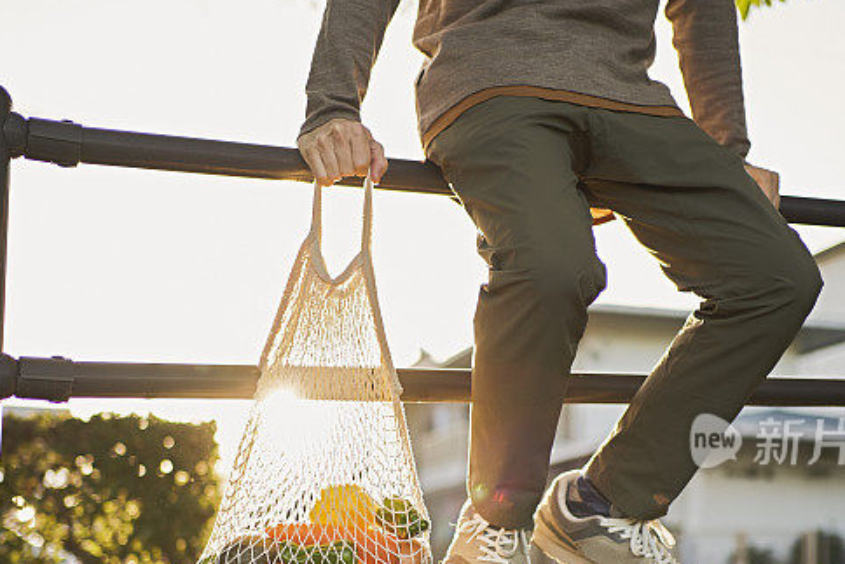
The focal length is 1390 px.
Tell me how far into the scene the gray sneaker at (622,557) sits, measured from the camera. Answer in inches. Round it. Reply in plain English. The camera sees the gray sneaker at (622,557) at a depth of 79 in.
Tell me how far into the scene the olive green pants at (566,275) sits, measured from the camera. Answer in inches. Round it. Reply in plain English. The camera sees the olive green pants at (566,275) at a depth of 72 in.
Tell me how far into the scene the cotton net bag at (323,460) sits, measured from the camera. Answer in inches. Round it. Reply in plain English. The camera sees the cotton net bag at (323,460) at a depth of 71 in.
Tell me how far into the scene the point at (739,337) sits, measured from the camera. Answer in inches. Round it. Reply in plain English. The camera sees the point at (739,337) at a depth of 77 in.
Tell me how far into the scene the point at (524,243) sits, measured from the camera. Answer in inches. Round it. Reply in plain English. The camera sees the point at (524,243) at a depth of 73 in.
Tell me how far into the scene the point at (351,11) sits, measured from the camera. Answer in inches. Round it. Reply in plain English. The camera sees the point at (351,11) at a depth of 77 in.
